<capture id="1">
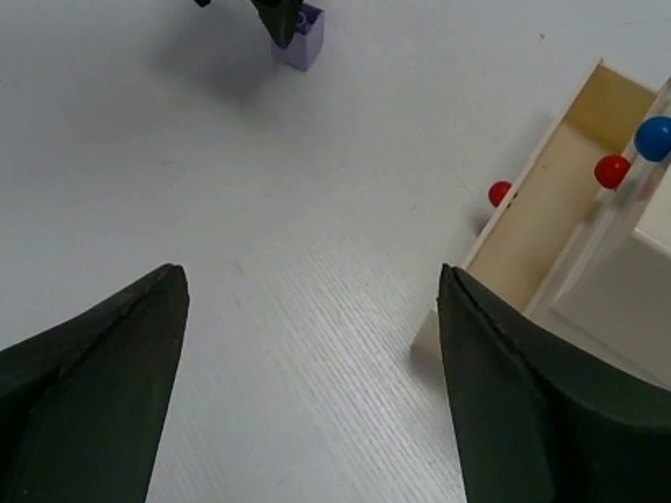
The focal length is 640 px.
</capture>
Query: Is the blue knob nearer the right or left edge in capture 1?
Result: right
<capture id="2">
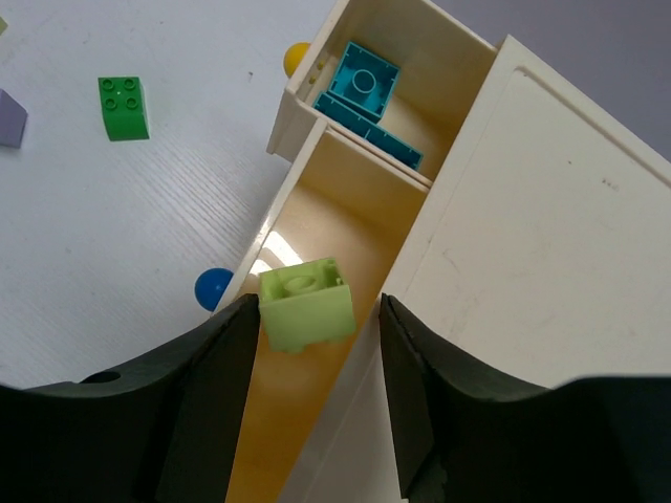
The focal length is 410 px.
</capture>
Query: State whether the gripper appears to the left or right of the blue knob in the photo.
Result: right
